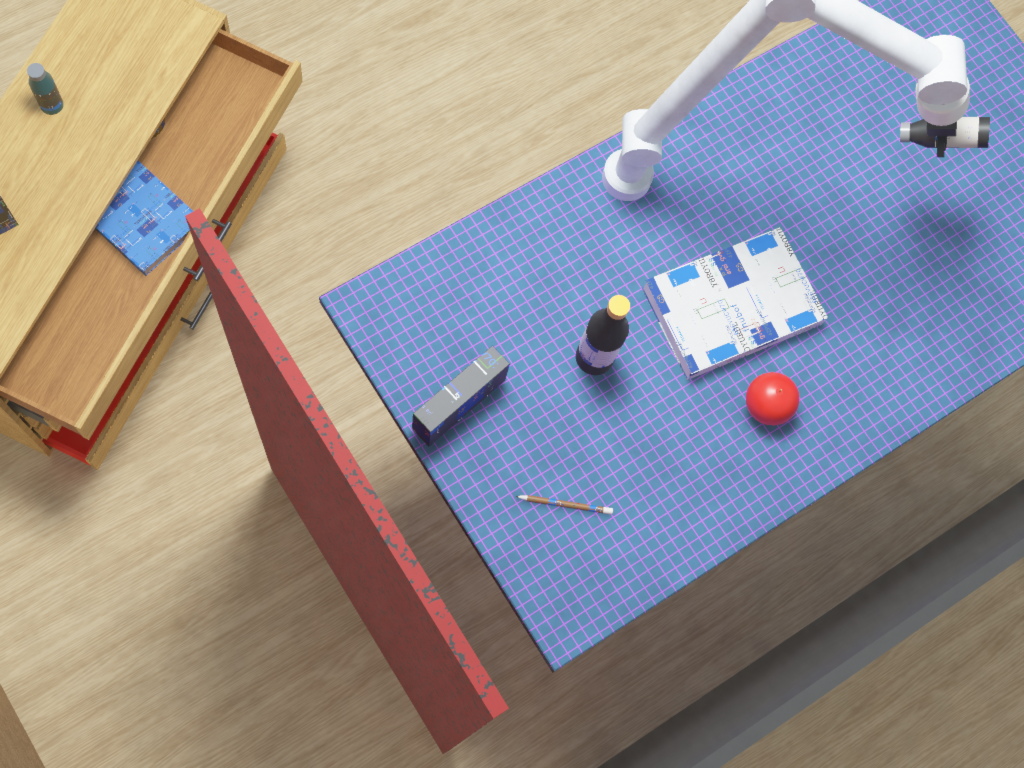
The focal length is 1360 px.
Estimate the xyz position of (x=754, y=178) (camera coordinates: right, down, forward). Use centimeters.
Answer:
(39.6, -33.6, 221.5)

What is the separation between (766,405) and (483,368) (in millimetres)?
429

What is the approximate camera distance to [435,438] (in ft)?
6.62

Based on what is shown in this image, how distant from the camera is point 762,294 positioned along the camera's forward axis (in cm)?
211.9

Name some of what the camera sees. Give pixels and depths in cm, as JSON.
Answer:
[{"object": "book", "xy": [733, 303], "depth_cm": 211.0}, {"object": "pen", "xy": [567, 504], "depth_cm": 201.8}]

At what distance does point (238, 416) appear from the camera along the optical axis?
2888 millimetres

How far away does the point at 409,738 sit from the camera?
2727mm

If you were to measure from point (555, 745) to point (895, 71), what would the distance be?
1454 mm

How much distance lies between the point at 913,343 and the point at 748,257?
11.76 inches

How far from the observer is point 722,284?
211.8 centimetres

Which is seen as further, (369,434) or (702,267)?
(369,434)

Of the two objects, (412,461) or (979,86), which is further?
(412,461)

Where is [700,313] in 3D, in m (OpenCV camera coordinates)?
(0.292, -0.109, 2.100)

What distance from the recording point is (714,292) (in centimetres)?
211.2

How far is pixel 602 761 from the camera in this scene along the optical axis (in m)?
2.75

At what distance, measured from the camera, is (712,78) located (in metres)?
1.83

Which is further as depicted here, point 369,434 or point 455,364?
point 369,434

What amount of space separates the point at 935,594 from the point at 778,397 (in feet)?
1.18
